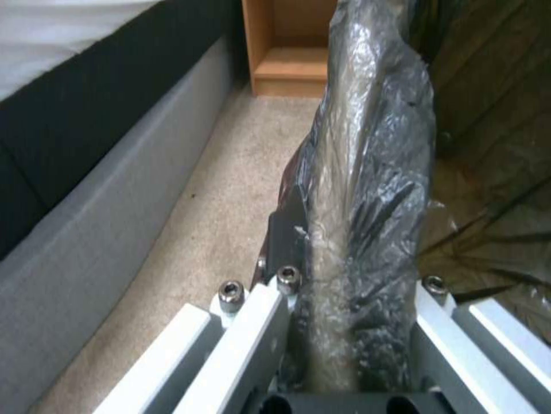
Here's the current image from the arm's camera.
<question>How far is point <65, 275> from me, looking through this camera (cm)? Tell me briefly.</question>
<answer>Estimated at 43.7 cm.</answer>
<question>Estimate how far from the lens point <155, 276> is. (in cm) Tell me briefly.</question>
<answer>Close to 57.6 cm.</answer>
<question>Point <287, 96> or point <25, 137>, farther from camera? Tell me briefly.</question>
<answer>Probably point <287, 96>.</answer>
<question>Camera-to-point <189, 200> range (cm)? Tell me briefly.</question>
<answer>70.8 cm.</answer>
